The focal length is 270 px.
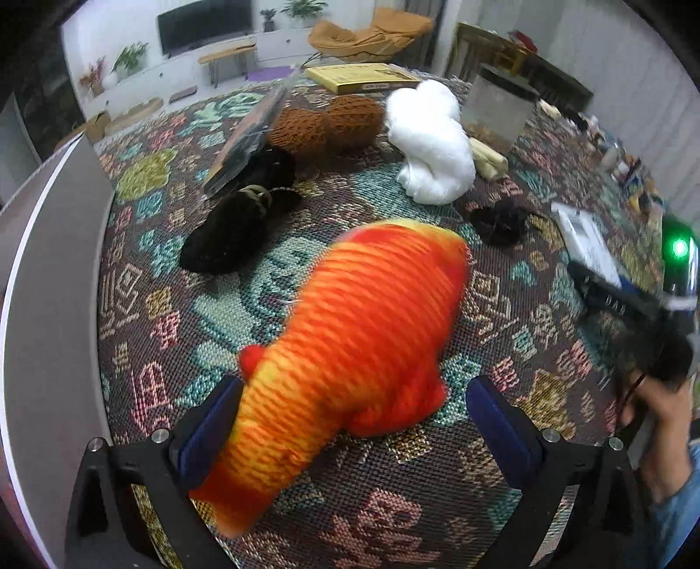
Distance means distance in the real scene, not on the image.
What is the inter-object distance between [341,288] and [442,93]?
0.23 meters

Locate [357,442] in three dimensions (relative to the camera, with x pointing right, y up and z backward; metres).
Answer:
(0.002, -0.081, -0.140)

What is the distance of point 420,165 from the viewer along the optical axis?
20.5 centimetres

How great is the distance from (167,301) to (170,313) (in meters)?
0.01

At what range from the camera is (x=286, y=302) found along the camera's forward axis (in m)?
0.17

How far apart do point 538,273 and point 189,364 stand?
293 millimetres

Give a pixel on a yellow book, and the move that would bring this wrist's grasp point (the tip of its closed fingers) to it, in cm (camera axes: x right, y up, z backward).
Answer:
(363, 77), offset (1.7, 41.6, -21.3)

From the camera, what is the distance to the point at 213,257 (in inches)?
5.95

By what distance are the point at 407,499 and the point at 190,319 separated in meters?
0.18

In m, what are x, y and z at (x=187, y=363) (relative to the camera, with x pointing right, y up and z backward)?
(-0.108, -0.041, -0.149)

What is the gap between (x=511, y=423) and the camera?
0.235 feet

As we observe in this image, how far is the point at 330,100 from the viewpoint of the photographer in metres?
0.32

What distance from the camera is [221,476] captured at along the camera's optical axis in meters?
0.09

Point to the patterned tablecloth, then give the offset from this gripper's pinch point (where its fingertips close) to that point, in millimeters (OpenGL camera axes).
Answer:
[503, 307], offset (118, 30, -59)

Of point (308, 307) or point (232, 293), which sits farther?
point (232, 293)

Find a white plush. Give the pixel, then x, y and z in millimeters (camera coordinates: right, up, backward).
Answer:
[433, 145], at (65, 126, -186)

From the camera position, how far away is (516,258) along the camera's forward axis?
0.21 m

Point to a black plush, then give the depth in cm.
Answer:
(232,228), 15.7 cm

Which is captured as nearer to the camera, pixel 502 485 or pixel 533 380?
pixel 502 485

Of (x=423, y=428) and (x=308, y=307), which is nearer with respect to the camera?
(x=308, y=307)

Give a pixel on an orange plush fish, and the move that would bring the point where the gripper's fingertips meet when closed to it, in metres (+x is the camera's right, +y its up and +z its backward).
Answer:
(359, 342), offset (0.002, 0.018, 0.020)

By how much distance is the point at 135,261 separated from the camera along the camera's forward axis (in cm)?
17.8

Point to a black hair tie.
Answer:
(503, 219)
